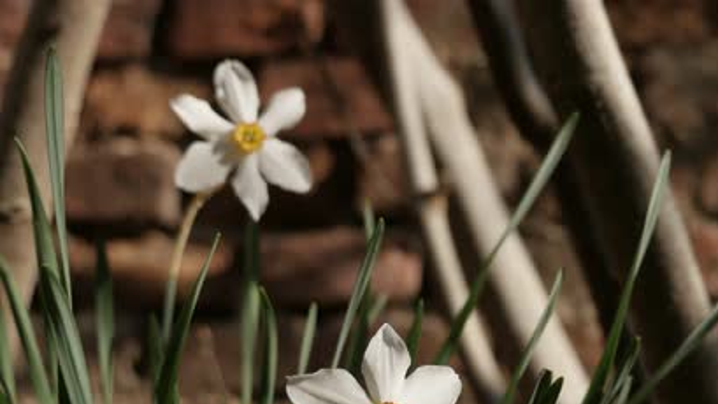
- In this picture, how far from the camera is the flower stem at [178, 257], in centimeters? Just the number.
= 69.2
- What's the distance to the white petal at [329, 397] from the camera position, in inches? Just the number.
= 22.9
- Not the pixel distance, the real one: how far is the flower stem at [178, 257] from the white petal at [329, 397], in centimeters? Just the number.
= 13.2
